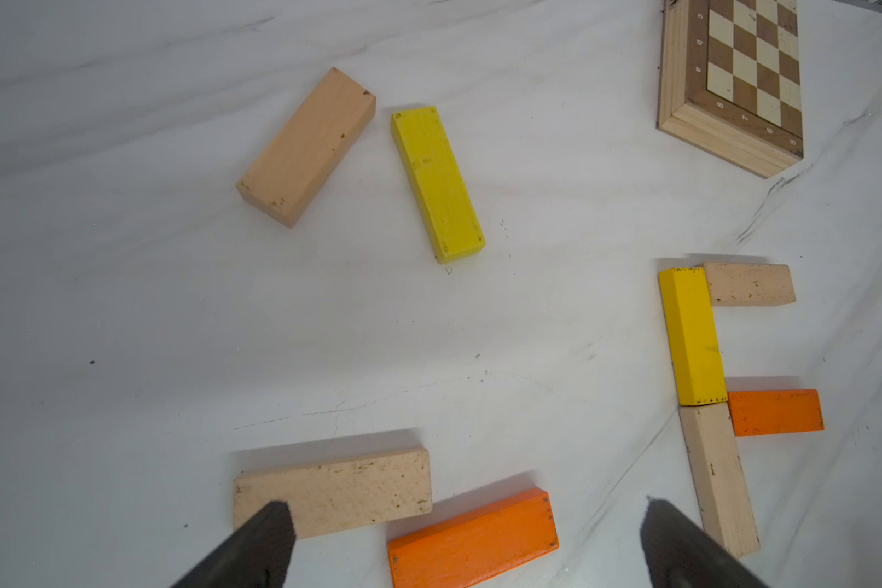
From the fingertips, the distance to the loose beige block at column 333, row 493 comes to four inches.
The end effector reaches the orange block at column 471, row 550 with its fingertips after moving zero inches to the right, four inches down and two inches forward.
